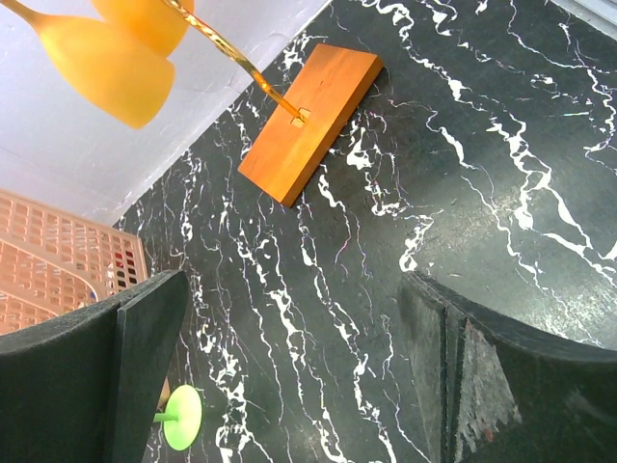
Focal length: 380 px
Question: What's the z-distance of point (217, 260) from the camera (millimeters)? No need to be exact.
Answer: 540

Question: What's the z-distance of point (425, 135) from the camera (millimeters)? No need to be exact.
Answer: 396

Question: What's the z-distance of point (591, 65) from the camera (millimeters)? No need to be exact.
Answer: 318

